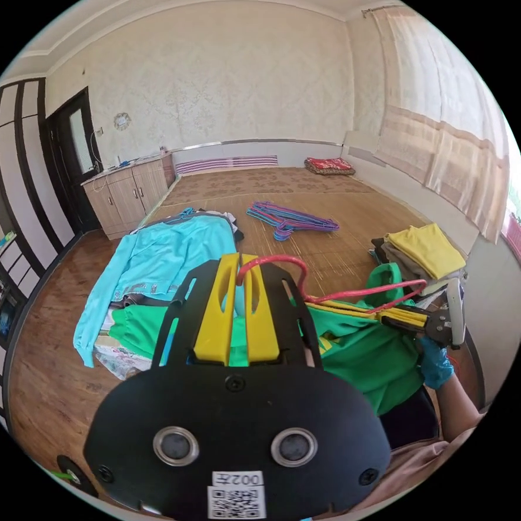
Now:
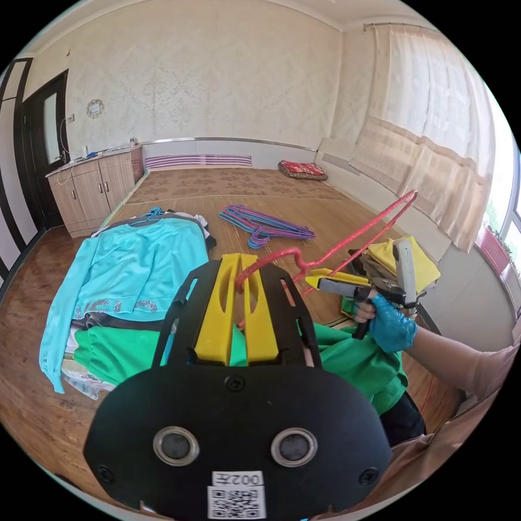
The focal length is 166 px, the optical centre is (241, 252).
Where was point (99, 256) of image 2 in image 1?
[138, 249]
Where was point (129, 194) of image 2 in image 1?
[162, 198]
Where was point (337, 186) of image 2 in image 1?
[364, 180]
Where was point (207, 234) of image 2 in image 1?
[235, 228]
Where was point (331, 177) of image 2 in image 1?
[359, 171]
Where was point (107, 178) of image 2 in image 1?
[141, 184]
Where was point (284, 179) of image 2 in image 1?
[311, 175]
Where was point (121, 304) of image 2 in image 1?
[157, 287]
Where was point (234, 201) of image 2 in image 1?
[261, 199]
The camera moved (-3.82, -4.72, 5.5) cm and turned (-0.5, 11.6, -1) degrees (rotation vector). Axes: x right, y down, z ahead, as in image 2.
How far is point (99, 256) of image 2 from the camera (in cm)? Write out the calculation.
In image 1: (138, 249)
Lens distortion: too large to triangulate
Depth ≈ 56.4 cm
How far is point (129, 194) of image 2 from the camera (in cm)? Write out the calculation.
In image 1: (162, 198)
Lens distortion: too large to triangulate
Depth ≈ 124.3 cm
